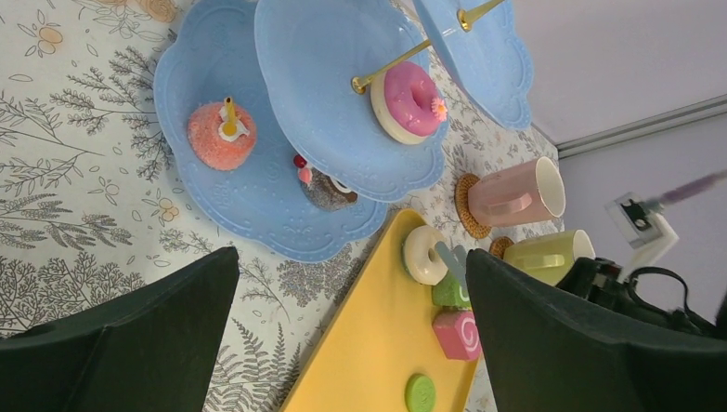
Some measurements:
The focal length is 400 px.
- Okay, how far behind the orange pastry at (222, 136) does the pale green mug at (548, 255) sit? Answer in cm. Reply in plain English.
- That's about 23.9 centimeters.
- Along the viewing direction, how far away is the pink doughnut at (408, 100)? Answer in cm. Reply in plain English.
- It's about 31.4 centimeters away.
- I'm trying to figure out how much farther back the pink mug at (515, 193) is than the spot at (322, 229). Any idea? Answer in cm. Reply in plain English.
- Roughly 12.1 centimeters farther from the camera.
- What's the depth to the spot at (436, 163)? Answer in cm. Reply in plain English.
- The camera is 35.7 centimeters from the spot at (436, 163).
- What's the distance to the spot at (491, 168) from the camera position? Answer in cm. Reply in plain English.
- Maybe 67.6 centimeters.
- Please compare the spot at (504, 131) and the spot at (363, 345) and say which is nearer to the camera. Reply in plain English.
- The nearer one is the spot at (363, 345).
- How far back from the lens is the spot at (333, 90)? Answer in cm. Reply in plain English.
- I'd estimate 30.2 centimeters.
